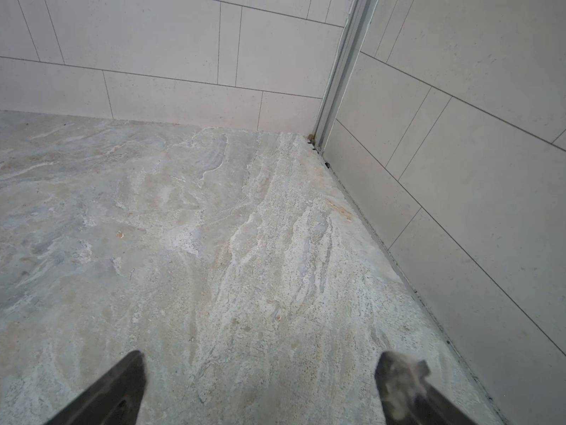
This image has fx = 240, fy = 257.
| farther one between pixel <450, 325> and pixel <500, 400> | pixel <450, 325> |
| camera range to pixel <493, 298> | 0.288 m |
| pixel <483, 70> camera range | 0.315 m |
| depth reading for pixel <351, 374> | 0.218 m |
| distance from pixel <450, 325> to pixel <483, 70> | 0.288 m |
